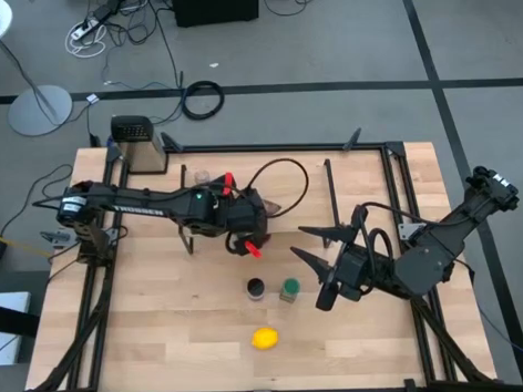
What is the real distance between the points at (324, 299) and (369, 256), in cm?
10.3
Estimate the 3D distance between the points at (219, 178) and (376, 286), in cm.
41.2
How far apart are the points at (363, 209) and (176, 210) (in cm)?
32.6
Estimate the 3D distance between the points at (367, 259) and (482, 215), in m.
0.242
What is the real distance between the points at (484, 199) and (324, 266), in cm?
30.6
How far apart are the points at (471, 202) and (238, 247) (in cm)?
47.2
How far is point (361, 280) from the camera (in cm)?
53.9
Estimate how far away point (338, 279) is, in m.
0.527
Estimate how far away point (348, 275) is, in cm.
51.8
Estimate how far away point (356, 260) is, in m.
0.515
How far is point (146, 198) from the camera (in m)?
0.652
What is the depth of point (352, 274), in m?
0.515
